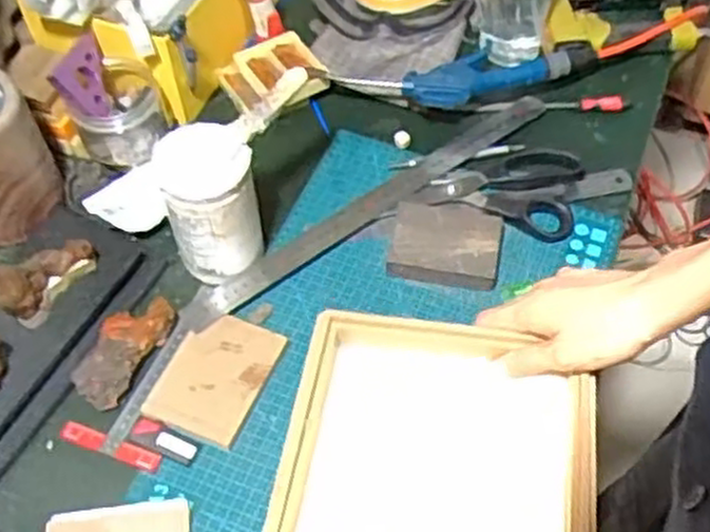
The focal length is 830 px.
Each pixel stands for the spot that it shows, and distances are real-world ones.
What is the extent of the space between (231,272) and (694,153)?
4.434 ft

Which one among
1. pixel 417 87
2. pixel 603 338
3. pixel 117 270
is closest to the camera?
pixel 603 338

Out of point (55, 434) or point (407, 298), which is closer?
point (55, 434)

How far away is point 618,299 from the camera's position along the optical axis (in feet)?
1.676

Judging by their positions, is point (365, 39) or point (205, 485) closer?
point (205, 485)

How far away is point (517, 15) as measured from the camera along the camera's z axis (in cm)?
90.5

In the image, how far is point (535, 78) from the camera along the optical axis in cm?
85.7

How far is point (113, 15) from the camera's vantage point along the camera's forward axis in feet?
2.594

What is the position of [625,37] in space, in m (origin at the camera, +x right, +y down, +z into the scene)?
(0.296, -0.251, 0.891)

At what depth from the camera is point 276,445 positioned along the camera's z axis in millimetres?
676

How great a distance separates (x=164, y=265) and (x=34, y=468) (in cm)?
20.0

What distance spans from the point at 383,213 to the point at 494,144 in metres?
0.148

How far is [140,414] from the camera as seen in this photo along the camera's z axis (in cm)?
68.3

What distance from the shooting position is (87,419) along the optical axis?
27.00 inches

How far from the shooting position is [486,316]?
563 millimetres

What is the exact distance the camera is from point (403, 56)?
0.912 metres

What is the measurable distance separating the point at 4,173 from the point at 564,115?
0.542 m

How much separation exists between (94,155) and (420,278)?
1.107ft

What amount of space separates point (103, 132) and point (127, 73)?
0.288ft

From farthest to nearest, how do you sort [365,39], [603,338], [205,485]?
1. [365,39]
2. [205,485]
3. [603,338]

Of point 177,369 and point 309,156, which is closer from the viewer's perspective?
point 177,369

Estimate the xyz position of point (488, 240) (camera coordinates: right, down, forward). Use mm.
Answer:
(124, -24, 758)

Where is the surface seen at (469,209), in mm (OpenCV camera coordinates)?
(111, -54, 789)
